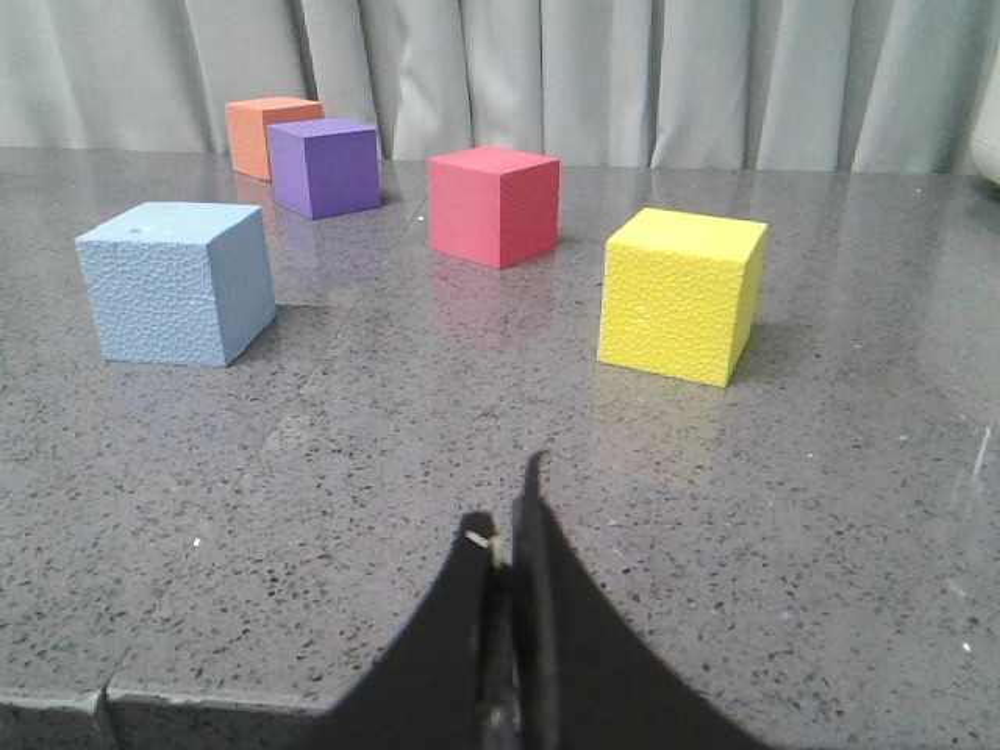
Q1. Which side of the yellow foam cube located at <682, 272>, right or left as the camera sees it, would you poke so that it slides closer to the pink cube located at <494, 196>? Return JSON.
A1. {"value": "right"}

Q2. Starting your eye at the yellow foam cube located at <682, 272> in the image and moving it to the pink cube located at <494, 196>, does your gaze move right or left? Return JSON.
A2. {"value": "left"}

